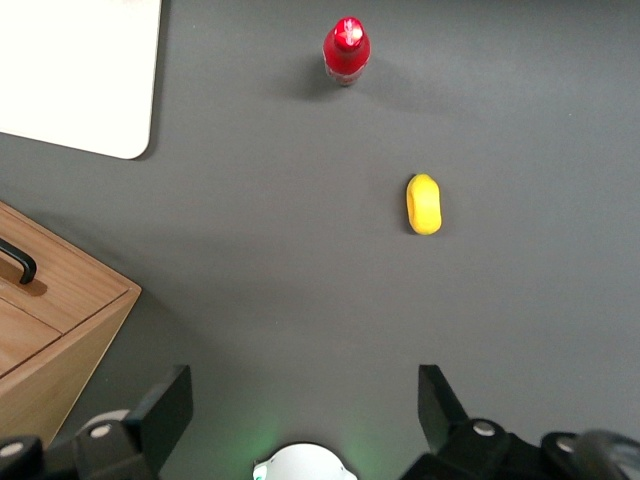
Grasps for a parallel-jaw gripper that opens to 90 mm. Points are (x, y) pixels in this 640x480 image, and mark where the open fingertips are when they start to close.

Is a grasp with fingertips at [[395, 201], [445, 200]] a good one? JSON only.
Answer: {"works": true}

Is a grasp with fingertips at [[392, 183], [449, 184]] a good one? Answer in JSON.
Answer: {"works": true}

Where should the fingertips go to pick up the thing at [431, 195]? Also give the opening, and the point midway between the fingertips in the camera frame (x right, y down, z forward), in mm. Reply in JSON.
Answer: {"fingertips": [[399, 205], [441, 201]], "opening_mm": 59, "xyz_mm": [137, -53, 548]}

